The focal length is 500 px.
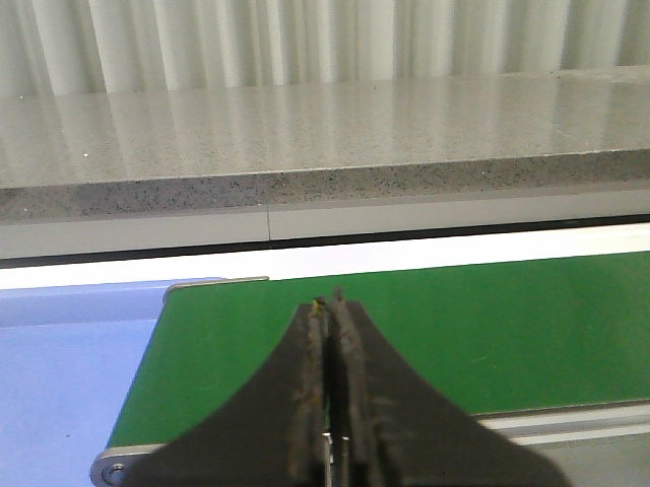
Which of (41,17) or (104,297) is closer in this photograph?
(104,297)

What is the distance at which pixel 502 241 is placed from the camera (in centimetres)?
55.0

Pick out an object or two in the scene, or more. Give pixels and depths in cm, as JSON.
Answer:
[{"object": "green conveyor belt", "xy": [489, 334], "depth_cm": 31.5}, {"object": "blue tray", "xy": [61, 374], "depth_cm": 38.8}]

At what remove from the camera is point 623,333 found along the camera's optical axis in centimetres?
31.2

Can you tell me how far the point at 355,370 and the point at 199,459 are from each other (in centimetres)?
3.2

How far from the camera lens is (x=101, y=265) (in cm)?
53.6

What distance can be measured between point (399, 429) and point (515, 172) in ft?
1.748

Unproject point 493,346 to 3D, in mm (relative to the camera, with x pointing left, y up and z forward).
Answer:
(-101, -75, 305)

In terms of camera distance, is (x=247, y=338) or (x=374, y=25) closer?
(x=247, y=338)

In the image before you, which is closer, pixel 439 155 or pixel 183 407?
pixel 183 407

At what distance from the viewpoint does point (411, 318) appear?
1.093ft

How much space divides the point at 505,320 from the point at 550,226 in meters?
0.305

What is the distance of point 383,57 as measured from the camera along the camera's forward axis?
1.026m

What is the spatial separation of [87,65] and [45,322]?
70.7cm

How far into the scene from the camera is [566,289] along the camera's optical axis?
14.07 inches

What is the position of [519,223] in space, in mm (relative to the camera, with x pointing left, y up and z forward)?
(-225, -1, 584)

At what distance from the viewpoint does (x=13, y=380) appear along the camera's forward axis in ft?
1.254

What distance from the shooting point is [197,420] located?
0.849 feet
